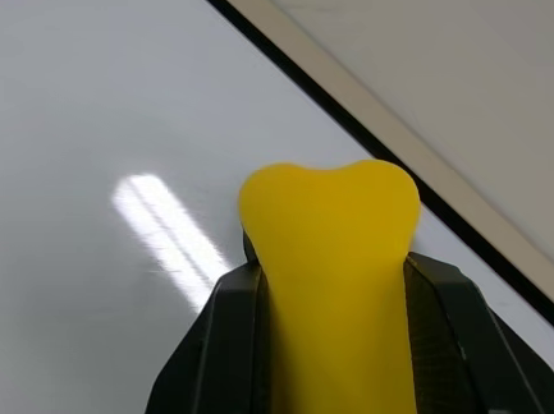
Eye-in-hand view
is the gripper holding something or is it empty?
it looks like it's holding something, with its dark jaws on either side of it.

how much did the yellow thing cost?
can't tell from the photo.

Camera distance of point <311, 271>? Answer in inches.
3.7 inches

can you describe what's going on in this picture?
a smooth yellow object with a wavy top edge sits between two black gripper jaws. behind it is a shiny pale grey surface with a bright light reflecting off it. a black strip and a beige band run diagonally along the edge of that surface, with a plain pale area beyond.

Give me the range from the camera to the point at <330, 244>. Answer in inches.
3.8 inches

